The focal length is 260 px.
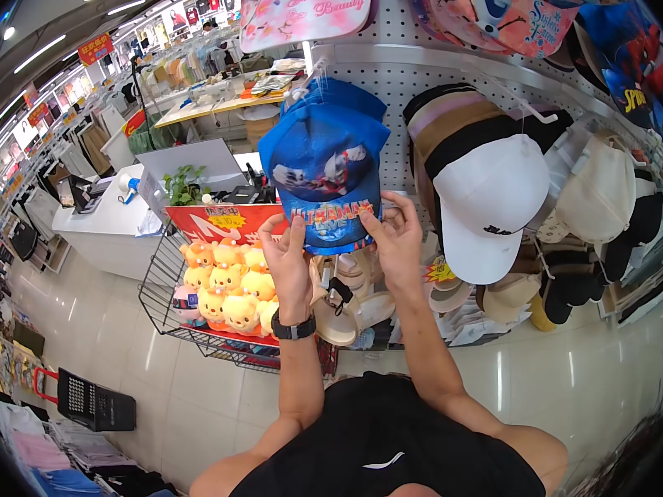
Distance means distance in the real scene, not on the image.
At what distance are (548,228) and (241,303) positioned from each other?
2.750 ft

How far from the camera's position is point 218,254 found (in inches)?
35.47

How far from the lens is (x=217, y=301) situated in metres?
0.81

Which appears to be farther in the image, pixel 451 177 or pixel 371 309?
pixel 371 309

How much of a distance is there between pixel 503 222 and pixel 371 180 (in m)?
0.19

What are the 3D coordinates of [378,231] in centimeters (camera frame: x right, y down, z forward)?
(6.8, -2.4, 36.0)

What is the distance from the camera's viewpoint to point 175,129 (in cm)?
248.7

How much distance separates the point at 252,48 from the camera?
0.570 ft

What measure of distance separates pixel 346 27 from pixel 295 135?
0.431 feet

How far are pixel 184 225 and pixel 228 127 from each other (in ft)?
7.09

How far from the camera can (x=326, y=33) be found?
0.16 meters

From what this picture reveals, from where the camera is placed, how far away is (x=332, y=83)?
367 mm

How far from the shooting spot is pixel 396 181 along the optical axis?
617 millimetres

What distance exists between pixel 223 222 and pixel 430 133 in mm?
718

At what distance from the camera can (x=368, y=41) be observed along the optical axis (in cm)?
32.9

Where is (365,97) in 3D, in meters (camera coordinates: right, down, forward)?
(0.065, -0.287, 0.423)

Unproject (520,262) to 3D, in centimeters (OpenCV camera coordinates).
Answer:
(45.0, 4.1, 48.6)

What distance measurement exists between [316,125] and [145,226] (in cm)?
125.8

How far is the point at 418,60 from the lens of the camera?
1.031 feet
